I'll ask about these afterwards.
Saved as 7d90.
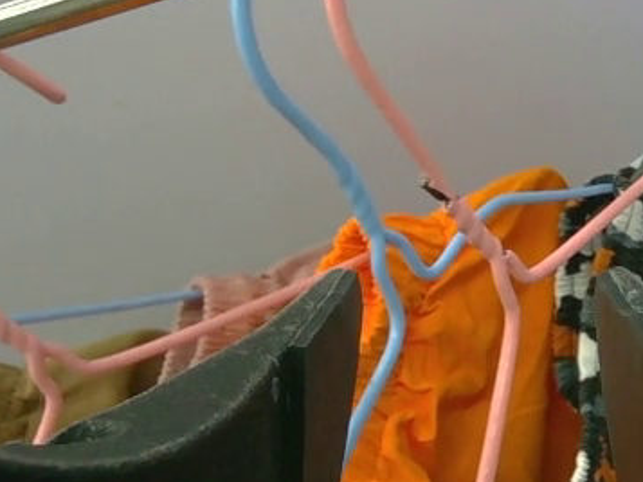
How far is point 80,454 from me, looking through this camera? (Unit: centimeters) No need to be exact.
7

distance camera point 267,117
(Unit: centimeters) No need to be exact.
51

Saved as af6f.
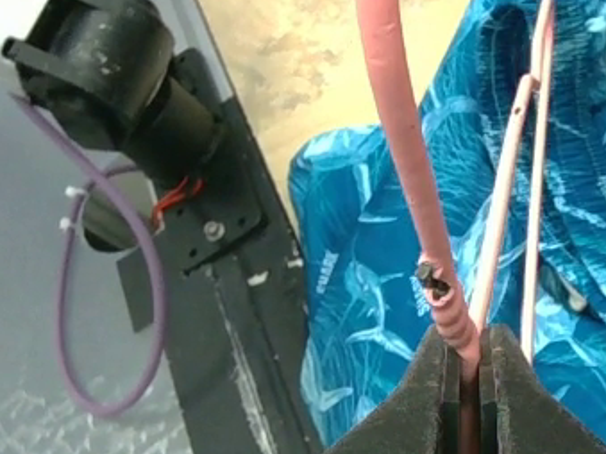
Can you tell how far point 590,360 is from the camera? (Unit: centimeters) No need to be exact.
37

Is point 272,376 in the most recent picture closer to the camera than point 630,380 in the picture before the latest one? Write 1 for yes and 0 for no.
0

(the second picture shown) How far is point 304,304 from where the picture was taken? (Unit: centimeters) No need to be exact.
50

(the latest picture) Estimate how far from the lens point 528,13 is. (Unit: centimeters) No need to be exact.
42

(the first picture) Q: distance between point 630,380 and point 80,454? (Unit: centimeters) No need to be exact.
8

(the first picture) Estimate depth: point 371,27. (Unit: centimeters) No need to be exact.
48

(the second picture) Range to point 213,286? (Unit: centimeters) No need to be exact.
54

